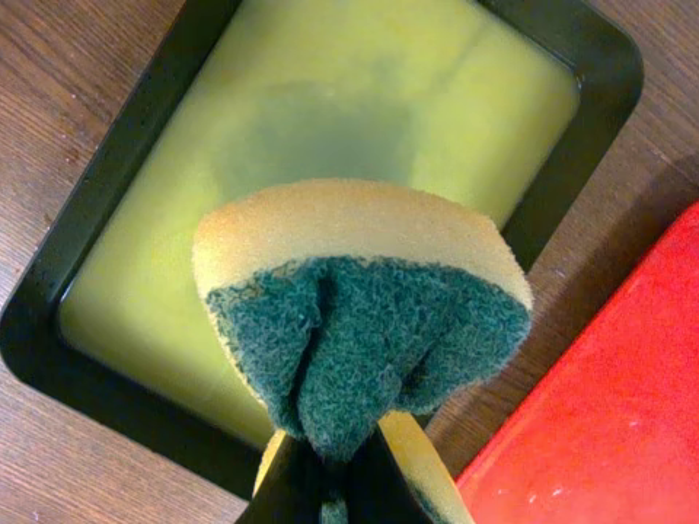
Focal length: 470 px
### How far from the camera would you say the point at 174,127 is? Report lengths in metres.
0.229 m

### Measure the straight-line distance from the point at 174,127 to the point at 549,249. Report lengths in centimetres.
20.8 cm

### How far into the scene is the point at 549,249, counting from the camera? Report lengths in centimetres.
26.2 cm

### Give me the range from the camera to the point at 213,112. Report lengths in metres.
0.231 m

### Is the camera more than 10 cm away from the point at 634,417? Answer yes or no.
Yes

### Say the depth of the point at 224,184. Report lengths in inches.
9.3 in

